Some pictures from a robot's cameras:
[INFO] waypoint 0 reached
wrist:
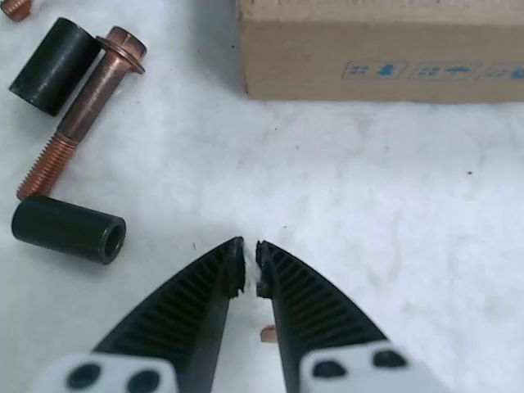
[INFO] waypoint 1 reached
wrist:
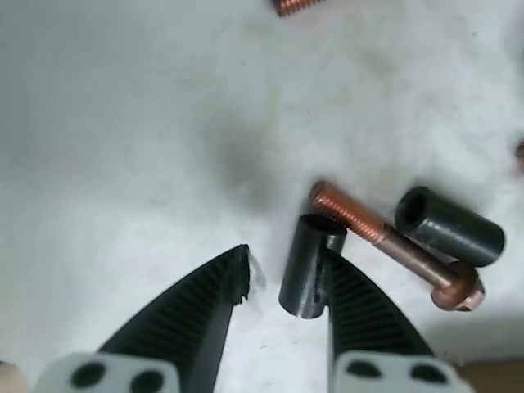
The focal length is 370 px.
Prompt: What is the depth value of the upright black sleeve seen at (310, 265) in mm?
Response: Approximately 131 millimetres

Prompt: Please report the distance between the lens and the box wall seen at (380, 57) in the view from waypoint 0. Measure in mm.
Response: Approximately 131 millimetres

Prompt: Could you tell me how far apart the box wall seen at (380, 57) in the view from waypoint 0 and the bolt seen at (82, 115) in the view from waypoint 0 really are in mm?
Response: Approximately 115 millimetres

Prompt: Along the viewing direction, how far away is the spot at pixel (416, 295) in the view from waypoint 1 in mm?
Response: Approximately 151 millimetres

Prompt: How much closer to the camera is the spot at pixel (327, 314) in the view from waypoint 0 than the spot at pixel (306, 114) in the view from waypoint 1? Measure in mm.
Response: 23 millimetres

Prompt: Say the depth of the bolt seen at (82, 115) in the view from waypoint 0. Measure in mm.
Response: Approximately 146 millimetres

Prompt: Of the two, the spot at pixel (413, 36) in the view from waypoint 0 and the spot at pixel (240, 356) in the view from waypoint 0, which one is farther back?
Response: The spot at pixel (240, 356) in the view from waypoint 0

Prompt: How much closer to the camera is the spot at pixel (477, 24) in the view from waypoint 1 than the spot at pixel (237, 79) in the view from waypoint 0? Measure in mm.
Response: 51 millimetres

